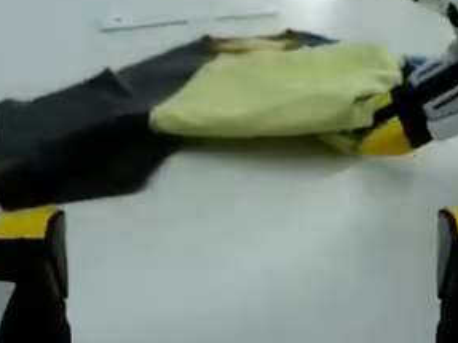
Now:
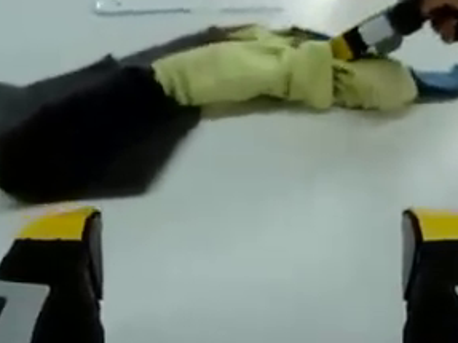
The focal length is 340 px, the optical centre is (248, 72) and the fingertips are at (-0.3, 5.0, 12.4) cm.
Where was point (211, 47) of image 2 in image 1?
[207, 57]
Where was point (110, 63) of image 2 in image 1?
[109, 75]
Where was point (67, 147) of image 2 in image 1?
[72, 158]
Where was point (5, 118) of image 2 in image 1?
[12, 133]
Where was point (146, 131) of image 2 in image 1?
[146, 142]
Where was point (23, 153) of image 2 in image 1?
[27, 166]
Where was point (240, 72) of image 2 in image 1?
[237, 82]
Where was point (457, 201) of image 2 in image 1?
out of view
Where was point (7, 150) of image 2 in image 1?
[11, 163]
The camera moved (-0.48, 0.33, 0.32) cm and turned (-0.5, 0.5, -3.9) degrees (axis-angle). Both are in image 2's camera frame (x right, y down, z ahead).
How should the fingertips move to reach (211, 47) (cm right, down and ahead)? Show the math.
Same point in image 1: (207, 57)
Lens distortion: small
With the camera's turn undone = (207, 57) rotated by (0.5, -0.5, 3.9) degrees = (205, 51)
Disparity in x = 205 − 211 = -6 px, too small to triangulate
Depth by eye ≈ 29.0 cm
Right of the camera = (x − centre x) × depth / focal length = (211 − 248) × 29.0 / 340 = -3.2 cm
Down from the camera = (y − centre y) × depth / focal length = (47 − 72) × 29.0 / 340 = -2.1 cm
Offset = (right, down, depth) − fingertips = (-3.2, -2.1, 29.0) − (-0.3, 5.0, 12.4) = (-2.9, -7.1, 16.6) cm
Between the fingers? no
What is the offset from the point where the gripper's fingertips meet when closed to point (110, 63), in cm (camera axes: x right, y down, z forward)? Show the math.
Same point in image 1: (109, 75)
Lens distortion: small
With the camera's turn undone = (109, 75) rotated by (0.5, -0.5, 3.9) degrees = (106, 62)
Disparity in x = 106 − 110 = -4 px, too small to triangulate
Depth by eye ≈ 30.8 cm
Right of the camera ≈ -13.3 cm
Down from the camera ≈ -0.9 cm
Offset = (right, down, depth) − fingertips = (-13.3, -0.9, 30.8) − (-0.3, 5.0, 12.4) = (-13.0, -5.9, 18.4) cm
Between the fingers? no
